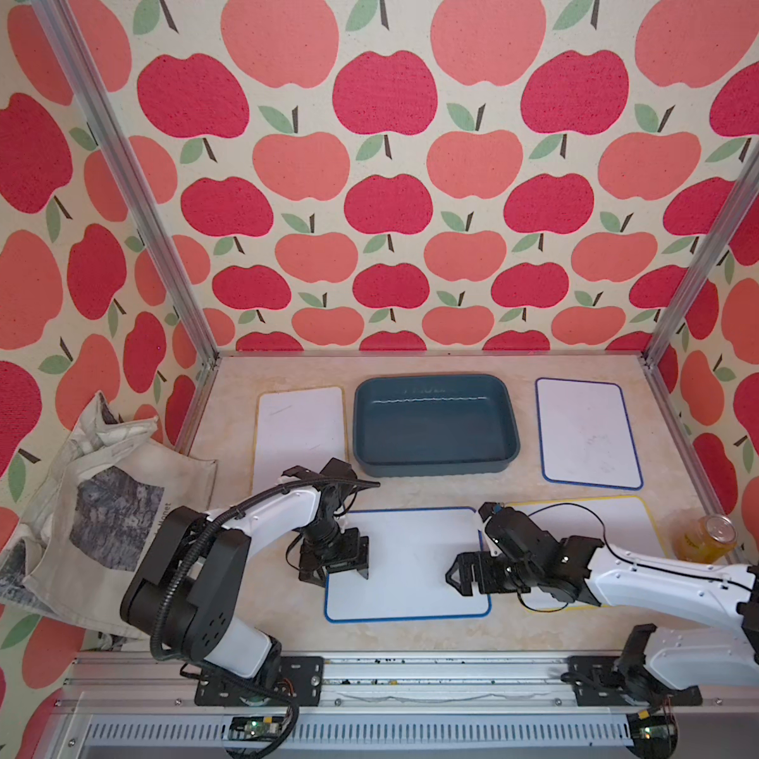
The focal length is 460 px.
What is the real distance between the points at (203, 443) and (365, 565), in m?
0.52
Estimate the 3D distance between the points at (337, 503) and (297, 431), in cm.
39.8
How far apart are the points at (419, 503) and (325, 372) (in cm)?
43.8
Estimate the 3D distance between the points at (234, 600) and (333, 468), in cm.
31.8
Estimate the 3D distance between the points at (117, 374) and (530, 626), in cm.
90.3
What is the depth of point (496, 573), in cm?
74.1
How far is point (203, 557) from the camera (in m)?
0.50
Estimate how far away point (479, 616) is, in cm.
81.6
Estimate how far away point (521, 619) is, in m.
0.82
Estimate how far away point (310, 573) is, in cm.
79.6
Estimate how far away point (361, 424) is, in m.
1.07
